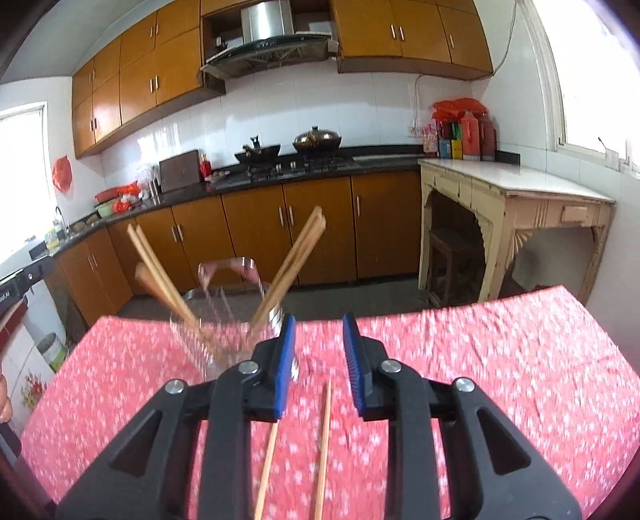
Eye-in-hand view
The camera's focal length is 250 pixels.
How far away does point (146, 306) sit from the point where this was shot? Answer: About 1.57 m.
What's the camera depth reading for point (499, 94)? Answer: About 1.04 m.
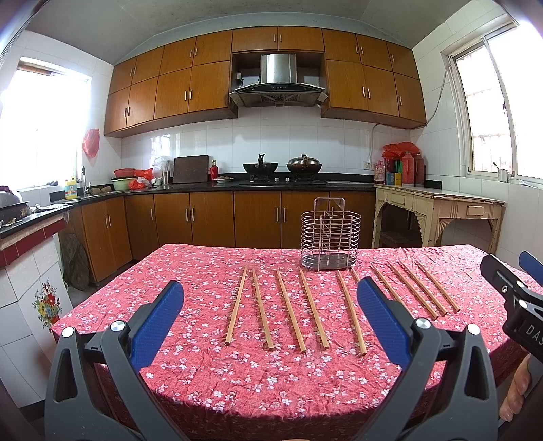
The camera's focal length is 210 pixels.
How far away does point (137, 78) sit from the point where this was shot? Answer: About 1.53 m.
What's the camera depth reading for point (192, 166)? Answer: About 2.02 m.
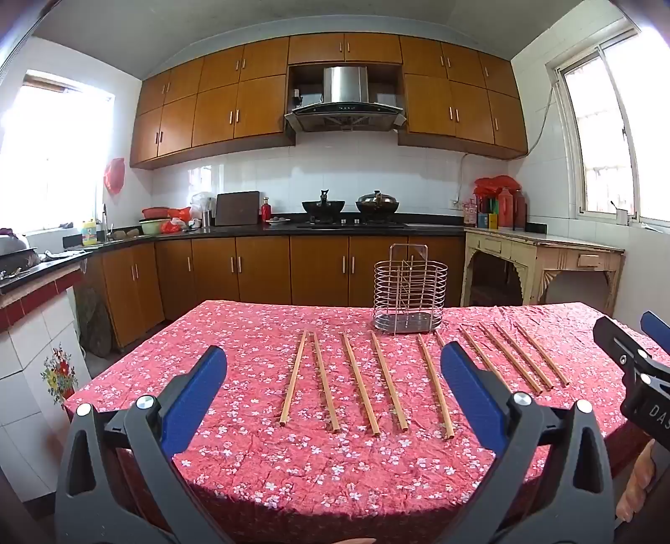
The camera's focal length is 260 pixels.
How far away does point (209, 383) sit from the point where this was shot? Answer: About 0.09 m.
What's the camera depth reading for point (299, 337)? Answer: About 0.47 m.
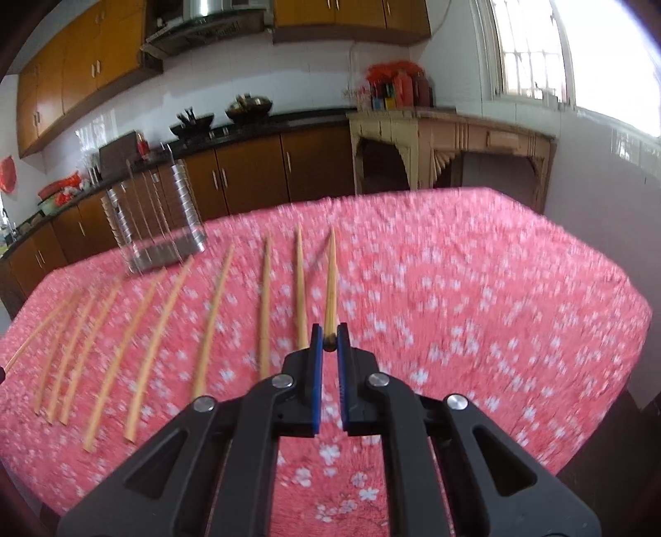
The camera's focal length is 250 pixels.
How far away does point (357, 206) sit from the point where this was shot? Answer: About 0.43 m.
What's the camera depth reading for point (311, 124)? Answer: About 1.21 m.
